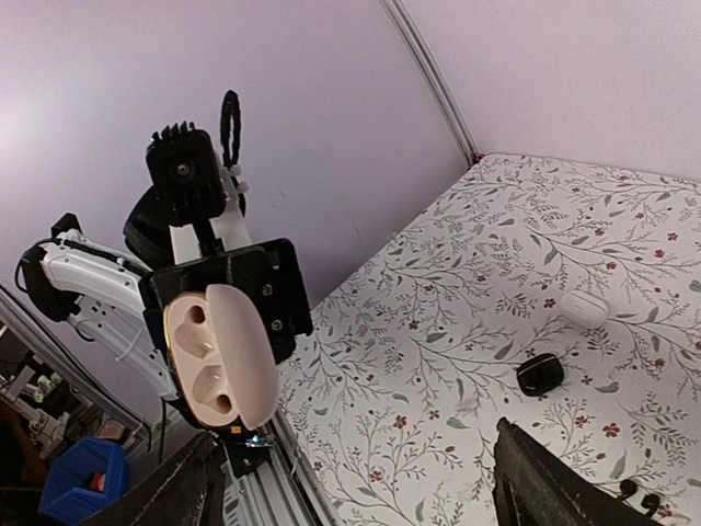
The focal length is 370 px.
how far away is the spot at column 520, row 312 from the camera in this shot
Answer:
about 0.47 m
The spot at column 150, row 321 further away than the spot at column 633, row 77?
Answer:
no
How far would I have to move to get from the spot at column 39, row 375 to the spot at column 150, row 321 in a straight line?
Answer:
about 1.16 m
depth of the spot at column 39, row 375
Answer:
about 0.88 m
Distance from the spot at column 581, row 252 to the spot at column 641, row 265?
Answer:
about 0.10 m
The spot at column 144, row 298 to the spot at column 633, row 77, how far?
Answer:
about 0.67 m
What's the z-distance of the spot at column 581, row 252 from the camera?
Answer:
about 0.47 m
Let me know the depth of the spot at column 144, row 298.
Answer:
about 0.21 m
